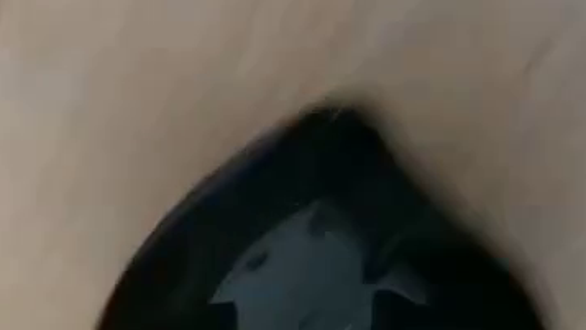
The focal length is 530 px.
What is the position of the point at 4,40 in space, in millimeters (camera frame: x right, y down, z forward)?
(-57, -25, 102)

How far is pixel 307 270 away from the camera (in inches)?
4.33

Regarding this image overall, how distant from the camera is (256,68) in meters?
0.102

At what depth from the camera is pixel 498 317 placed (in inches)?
4.47

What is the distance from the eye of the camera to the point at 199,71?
103 millimetres

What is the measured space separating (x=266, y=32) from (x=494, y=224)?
5.9 cm

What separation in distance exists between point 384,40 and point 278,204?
0.120 ft

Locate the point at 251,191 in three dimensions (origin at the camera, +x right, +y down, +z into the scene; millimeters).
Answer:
(-9, 5, 108)

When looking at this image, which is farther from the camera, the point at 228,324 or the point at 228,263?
the point at 228,263

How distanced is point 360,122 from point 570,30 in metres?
0.038

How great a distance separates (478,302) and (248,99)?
0.063 meters

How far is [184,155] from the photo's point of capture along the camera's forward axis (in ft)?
0.354

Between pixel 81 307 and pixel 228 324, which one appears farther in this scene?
pixel 81 307

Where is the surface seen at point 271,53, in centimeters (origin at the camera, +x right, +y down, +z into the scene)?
(-0.4, -2.0, 10.1)

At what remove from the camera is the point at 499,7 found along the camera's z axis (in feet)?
0.317

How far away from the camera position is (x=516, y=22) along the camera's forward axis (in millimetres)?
97

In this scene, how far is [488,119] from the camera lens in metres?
0.103

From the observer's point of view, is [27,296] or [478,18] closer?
[478,18]

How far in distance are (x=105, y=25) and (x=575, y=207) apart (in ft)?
0.318

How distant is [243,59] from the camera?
10.1cm
